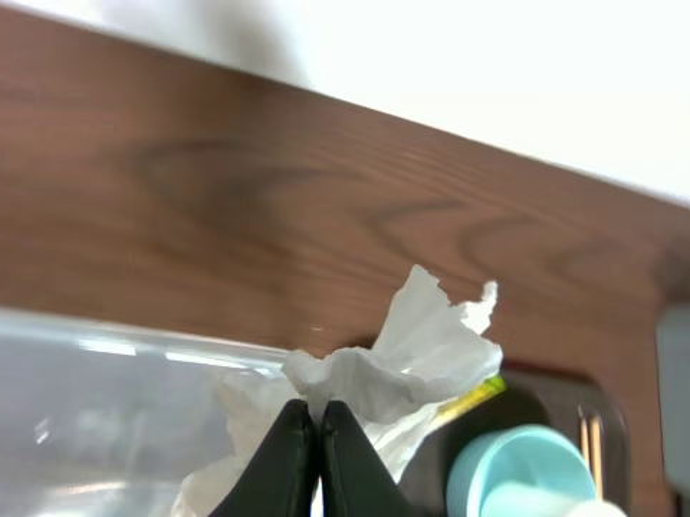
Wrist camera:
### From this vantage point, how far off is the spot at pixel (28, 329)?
29.1 cm

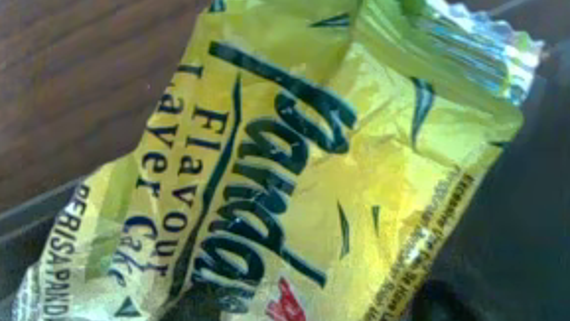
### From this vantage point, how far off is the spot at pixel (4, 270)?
12.1 cm

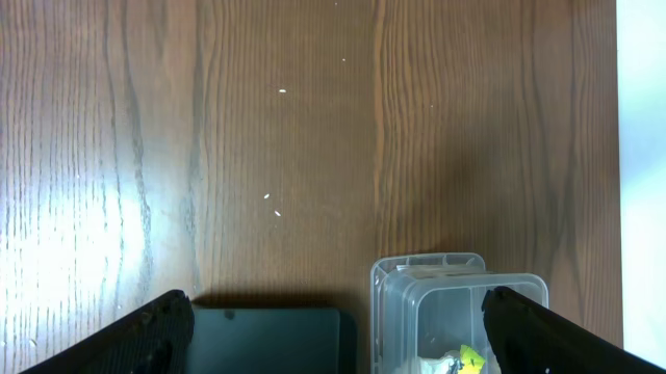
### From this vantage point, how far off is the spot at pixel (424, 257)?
39.0 cm

